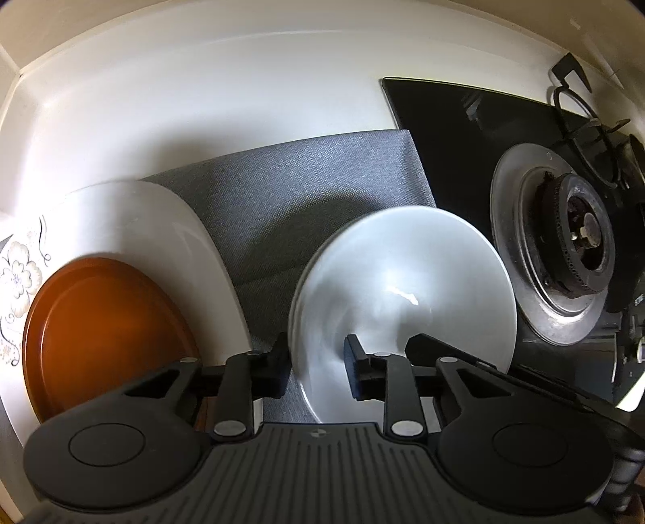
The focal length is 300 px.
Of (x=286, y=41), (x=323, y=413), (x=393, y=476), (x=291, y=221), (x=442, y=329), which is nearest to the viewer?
(x=393, y=476)

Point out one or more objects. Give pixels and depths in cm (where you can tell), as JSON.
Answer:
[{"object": "flowered plate", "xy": [20, 274]}, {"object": "white plate", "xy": [161, 217], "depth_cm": 14.9}, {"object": "white counter", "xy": [201, 100], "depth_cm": 20.6}, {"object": "black glass gas hob", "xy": [451, 120]}, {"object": "metal burner", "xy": [564, 250], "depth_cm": 18.8}, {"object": "grey mat", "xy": [290, 193], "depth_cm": 19.7}]

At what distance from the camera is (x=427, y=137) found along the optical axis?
0.737ft

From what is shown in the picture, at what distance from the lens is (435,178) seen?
218mm

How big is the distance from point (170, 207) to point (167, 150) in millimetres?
82

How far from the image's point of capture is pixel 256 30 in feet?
0.71

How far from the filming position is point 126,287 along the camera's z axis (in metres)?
0.15

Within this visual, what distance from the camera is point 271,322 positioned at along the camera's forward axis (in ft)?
0.60

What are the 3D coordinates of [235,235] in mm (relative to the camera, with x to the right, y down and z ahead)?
(-55, -23, 189)

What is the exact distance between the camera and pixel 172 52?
0.21 m

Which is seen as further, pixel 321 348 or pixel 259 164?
pixel 259 164

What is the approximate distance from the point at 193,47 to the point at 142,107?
3.21 inches

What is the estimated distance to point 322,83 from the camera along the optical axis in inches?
8.73

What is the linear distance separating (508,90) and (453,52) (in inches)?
3.11

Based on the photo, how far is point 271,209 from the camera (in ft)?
0.64

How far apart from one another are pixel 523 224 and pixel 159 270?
0.918ft

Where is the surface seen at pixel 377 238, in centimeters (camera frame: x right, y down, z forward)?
(2.7, -1.6, 14.2)

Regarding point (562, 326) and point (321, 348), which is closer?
point (321, 348)
